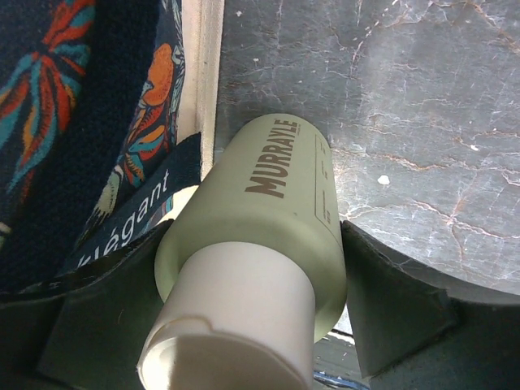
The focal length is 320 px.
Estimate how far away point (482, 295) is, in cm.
6.8
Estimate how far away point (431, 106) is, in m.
0.183
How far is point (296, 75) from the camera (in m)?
0.187
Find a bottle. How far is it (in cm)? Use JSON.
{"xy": [249, 260], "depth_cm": 9.0}
